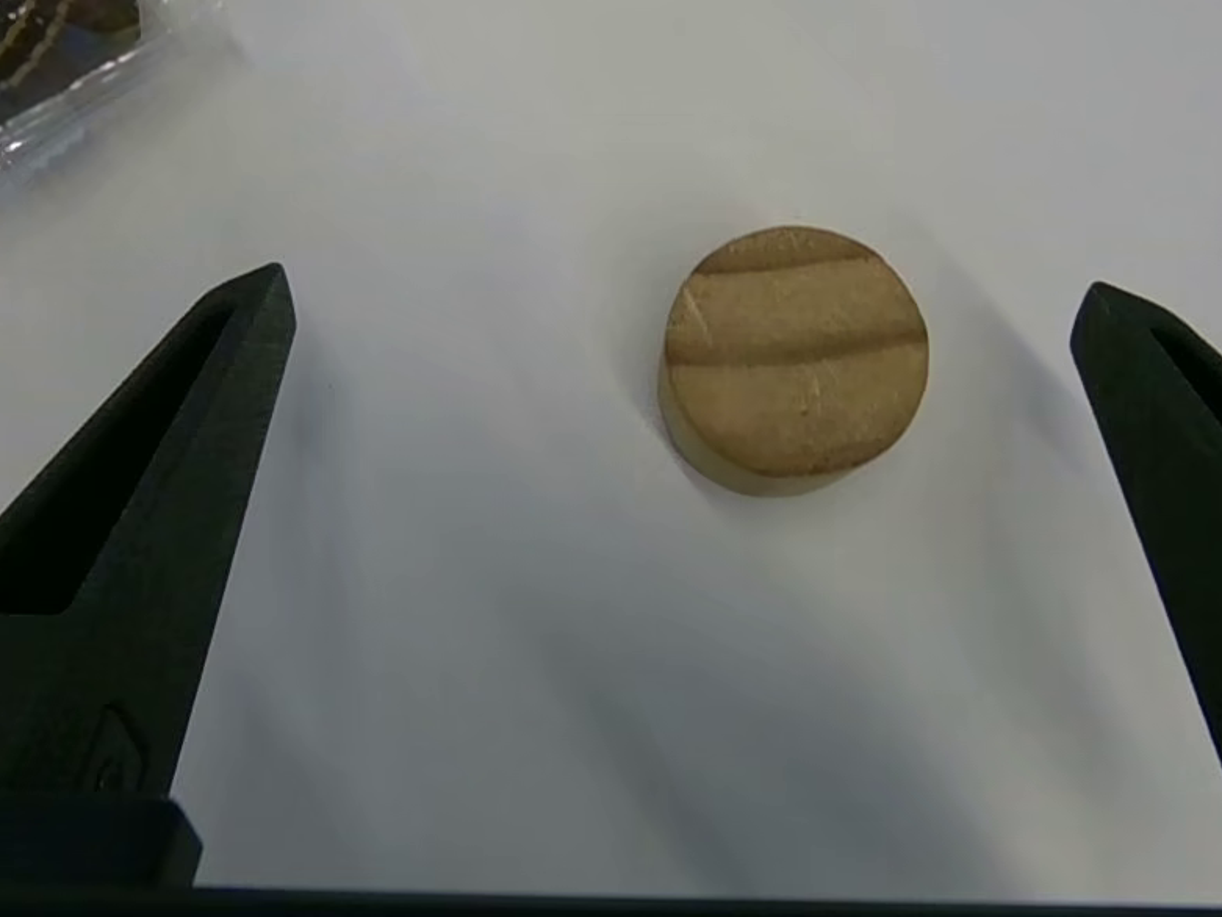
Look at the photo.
| short tan wooden cylinder (x, y) | (795,356) |
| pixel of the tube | tube not found |
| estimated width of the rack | not in view |
